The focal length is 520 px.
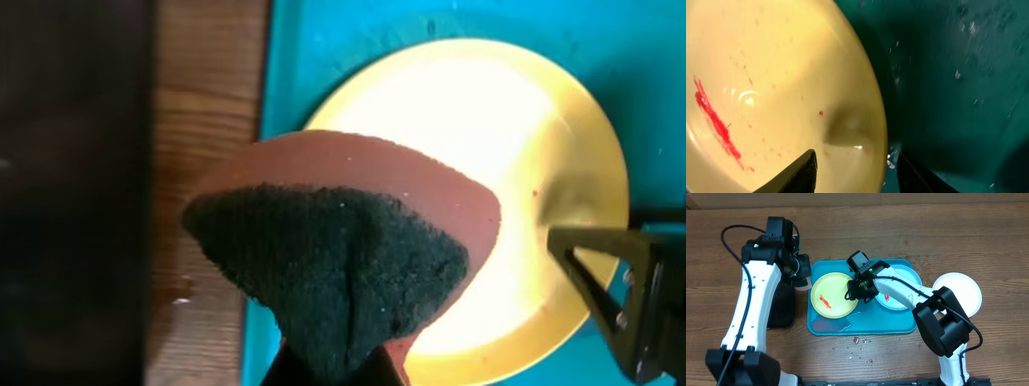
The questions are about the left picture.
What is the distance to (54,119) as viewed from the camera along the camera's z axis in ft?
0.809

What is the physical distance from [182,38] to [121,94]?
0.041 m

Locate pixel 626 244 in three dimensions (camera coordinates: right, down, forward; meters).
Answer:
(0.119, 0.021, 0.217)

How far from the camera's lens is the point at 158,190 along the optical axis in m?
0.264

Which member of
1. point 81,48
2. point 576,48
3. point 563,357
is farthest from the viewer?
point 563,357

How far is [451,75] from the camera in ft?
0.854

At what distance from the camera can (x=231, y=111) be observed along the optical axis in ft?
0.853

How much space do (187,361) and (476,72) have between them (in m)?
0.222

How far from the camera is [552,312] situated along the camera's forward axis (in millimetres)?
303

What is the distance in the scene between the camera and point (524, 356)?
0.302 metres

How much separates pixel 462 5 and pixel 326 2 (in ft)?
0.229

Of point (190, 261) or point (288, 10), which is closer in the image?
point (288, 10)

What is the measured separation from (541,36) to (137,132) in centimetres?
21.5

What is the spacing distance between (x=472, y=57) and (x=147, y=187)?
0.583 ft

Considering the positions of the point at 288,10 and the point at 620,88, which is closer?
the point at 288,10

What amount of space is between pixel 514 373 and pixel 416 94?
17.1 centimetres

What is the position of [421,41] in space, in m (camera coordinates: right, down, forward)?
(0.040, -0.077, 0.262)

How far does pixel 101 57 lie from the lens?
0.243 meters

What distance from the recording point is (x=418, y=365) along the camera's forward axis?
299 mm

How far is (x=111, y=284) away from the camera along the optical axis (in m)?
0.268

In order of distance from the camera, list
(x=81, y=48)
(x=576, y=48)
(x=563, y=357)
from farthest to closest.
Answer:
1. (x=563, y=357)
2. (x=576, y=48)
3. (x=81, y=48)

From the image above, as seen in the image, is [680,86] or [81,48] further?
[680,86]

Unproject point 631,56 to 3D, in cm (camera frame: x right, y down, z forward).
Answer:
(15.7, -7.4, 27.8)
